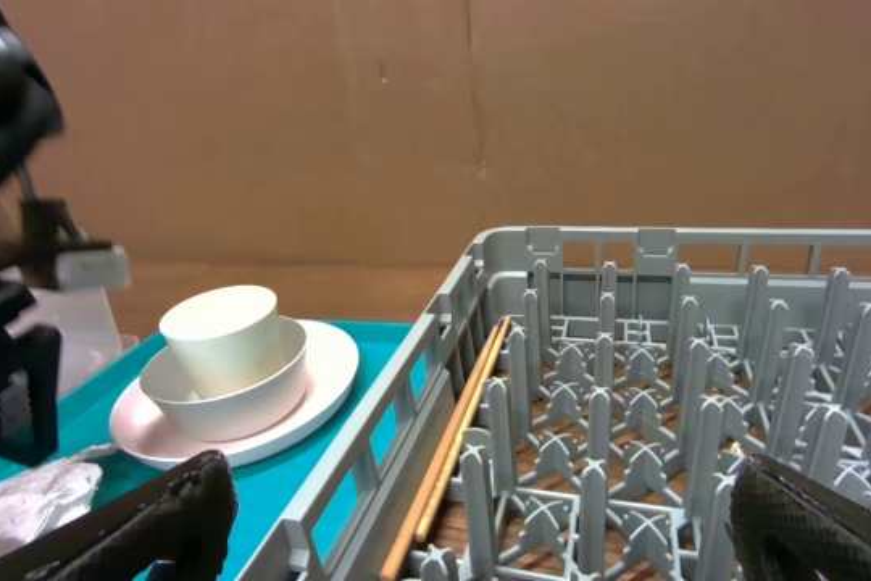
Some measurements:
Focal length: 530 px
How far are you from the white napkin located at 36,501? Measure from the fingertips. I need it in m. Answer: 0.362
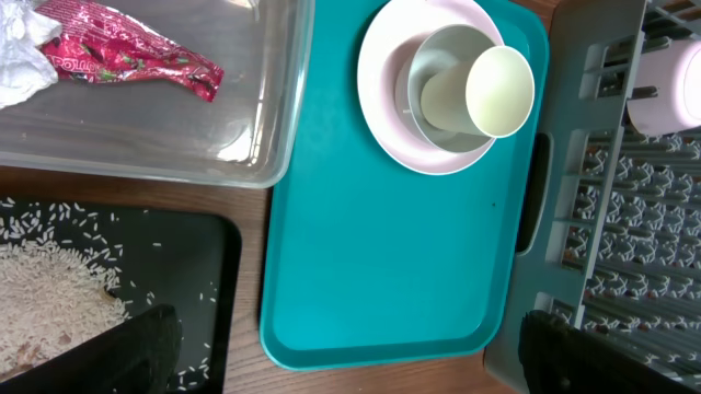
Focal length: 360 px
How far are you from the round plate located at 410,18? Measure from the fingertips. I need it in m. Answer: 0.342
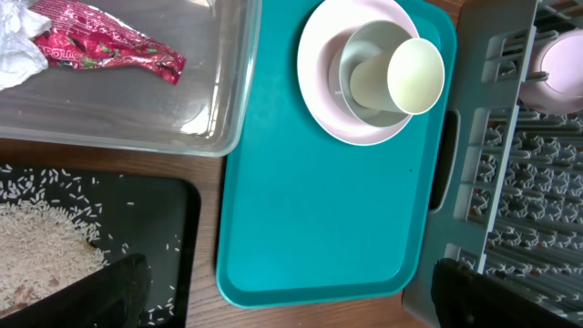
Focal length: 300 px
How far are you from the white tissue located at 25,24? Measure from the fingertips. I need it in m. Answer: 0.262
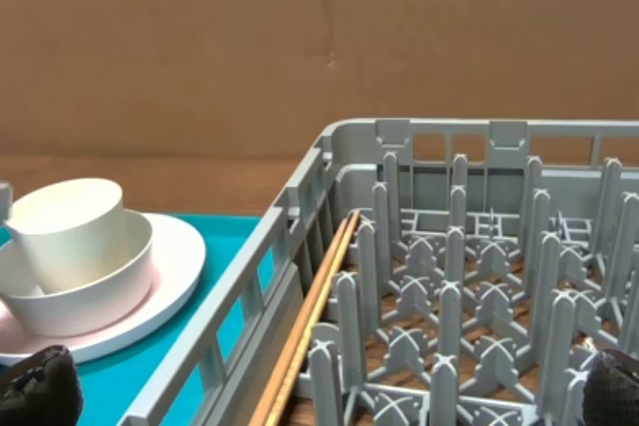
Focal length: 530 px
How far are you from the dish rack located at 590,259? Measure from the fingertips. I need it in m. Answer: 0.354
